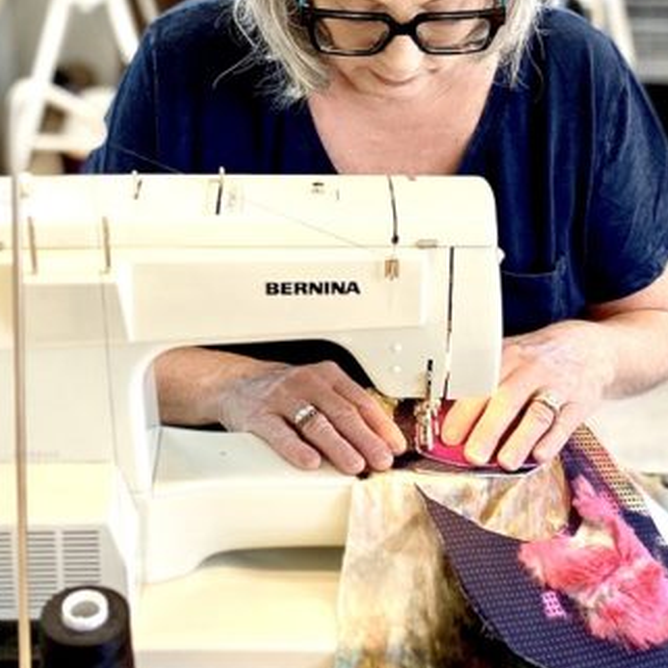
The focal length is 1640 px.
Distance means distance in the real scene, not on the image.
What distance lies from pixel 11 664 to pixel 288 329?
0.29 metres

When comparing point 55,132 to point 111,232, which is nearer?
point 111,232

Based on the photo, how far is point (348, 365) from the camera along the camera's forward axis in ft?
4.92

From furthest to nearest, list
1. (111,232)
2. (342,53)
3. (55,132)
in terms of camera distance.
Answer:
1. (55,132)
2. (342,53)
3. (111,232)

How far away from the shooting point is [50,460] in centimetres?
117

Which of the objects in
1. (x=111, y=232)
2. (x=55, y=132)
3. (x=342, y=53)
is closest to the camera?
(x=111, y=232)

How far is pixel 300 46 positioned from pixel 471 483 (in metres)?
0.41

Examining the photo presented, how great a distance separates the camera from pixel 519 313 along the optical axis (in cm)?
157

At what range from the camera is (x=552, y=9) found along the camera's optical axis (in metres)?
1.62

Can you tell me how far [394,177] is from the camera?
1201 mm

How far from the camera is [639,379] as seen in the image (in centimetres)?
154

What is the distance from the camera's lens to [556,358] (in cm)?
141

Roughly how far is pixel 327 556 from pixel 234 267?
0.83ft

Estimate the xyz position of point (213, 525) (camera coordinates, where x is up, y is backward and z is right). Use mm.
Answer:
(-139, -1220, -88)

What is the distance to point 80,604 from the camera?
40.0 inches

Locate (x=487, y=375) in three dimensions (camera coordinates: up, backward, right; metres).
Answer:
(-0.03, -1.23, 0.11)

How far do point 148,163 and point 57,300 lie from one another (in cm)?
45

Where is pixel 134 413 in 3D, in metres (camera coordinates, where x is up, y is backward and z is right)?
(-0.05, -1.17, -0.14)

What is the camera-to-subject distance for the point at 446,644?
44.8 inches

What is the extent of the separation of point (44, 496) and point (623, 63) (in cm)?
76

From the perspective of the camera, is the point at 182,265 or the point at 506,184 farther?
the point at 506,184

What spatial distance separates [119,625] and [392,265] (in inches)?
12.5

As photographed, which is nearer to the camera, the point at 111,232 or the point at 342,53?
the point at 111,232
